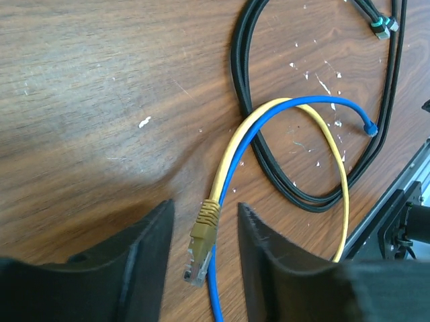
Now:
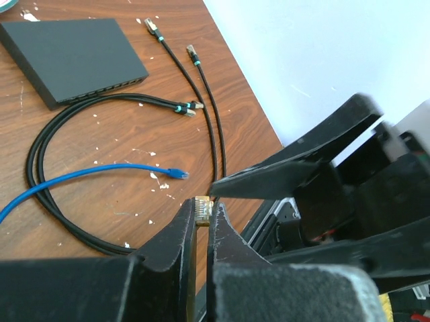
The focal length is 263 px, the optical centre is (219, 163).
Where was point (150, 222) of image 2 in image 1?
[318, 164]
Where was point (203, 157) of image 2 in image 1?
[374, 100]
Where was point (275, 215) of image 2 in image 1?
[404, 192]
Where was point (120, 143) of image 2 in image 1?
[316, 48]
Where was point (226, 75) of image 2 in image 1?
out of view
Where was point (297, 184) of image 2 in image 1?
out of view
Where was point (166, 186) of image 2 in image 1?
[340, 123]
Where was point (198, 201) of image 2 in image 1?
moved
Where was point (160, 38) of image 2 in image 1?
out of view
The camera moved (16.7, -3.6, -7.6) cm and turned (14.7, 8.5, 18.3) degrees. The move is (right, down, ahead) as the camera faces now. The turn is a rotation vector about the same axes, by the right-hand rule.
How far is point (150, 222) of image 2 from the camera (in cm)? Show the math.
Same point in image 1: (318, 164)
Lens distortion: small
With the camera's turn undone = (318, 164) rotated by (-14.7, -8.5, -18.3) degrees = (283, 206)
Shift in x = 283 - 150 = 133 px
Pixels from centre = 283 - 219 = 64 px
Depth = (focal length · move right - pixels from centre · move ahead) / shift = (263 · 16.7 - 64 · (-7.6)) / 133 = (4392.1 - (-486.4)) / 133 = 4878.5 / 133 = 36.7 cm
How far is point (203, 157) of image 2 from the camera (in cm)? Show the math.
Same point in image 1: (374, 100)
Lens distortion: small
With the camera's turn undone = (374, 100) rotated by (-14.7, -8.5, -18.3) degrees = (306, 135)
Shift in x = 306 - 203 = 103 px
Pixels from centre = 306 - 219 = 87 px
Depth = (focal length · move right - pixels from centre · move ahead) / shift = (263 · 16.7 - 87 · (-7.6)) / 103 = (4392.1 - (-661.2)) / 103 = 5053.3 / 103 = 49.1 cm
